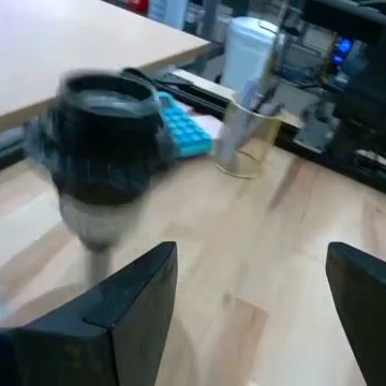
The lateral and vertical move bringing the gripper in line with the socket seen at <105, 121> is 71 millimeters left and 30 millimeters up.
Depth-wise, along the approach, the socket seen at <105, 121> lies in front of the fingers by 87 millimeters.
